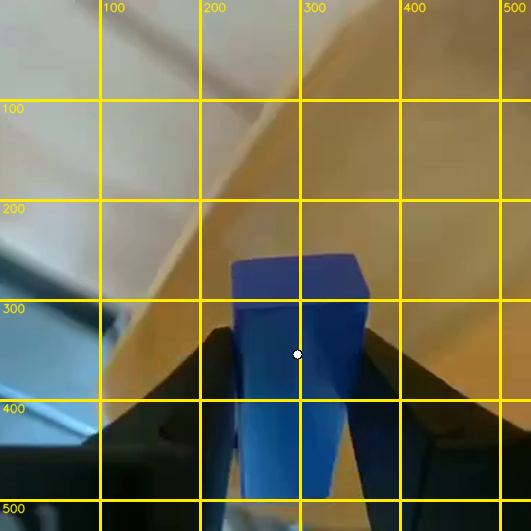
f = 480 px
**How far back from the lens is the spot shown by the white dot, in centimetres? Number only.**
9.2

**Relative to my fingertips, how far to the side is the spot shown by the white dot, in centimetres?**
right 0.2

